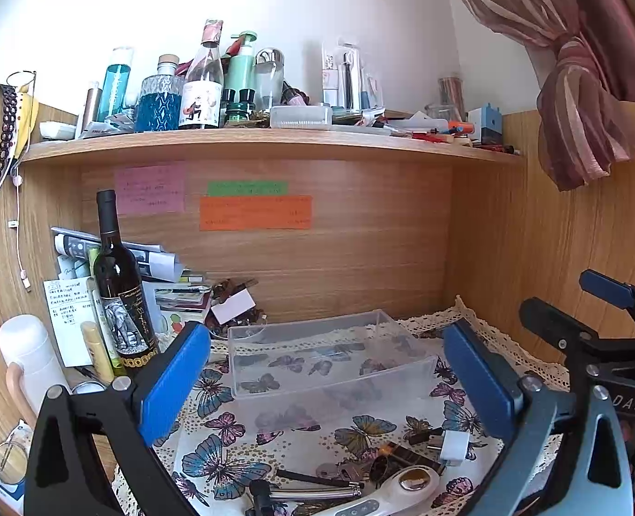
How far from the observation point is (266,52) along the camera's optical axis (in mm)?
341

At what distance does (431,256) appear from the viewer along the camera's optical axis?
60.8cm

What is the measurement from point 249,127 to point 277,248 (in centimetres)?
28.3

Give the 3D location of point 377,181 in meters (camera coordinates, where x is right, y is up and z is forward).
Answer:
(0.120, 0.151, 0.537)

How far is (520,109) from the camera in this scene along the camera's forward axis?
0.378 metres

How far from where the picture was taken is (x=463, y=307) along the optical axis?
1.720 feet

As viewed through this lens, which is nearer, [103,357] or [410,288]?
[103,357]

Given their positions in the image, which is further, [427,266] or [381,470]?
[427,266]

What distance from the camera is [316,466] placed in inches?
9.74

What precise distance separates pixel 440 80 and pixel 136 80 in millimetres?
619

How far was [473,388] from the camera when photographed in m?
0.078

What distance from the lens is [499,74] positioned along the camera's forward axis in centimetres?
40.5

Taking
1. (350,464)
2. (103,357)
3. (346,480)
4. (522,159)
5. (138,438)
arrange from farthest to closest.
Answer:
(522,159) > (103,357) > (350,464) > (346,480) > (138,438)

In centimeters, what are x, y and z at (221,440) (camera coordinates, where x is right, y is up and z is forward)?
(-11.7, -22.0, 27.1)

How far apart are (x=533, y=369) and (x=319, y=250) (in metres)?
0.461

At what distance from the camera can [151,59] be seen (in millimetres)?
379

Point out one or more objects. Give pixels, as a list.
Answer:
- clear plastic bin (327, 360)

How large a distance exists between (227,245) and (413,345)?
364 millimetres
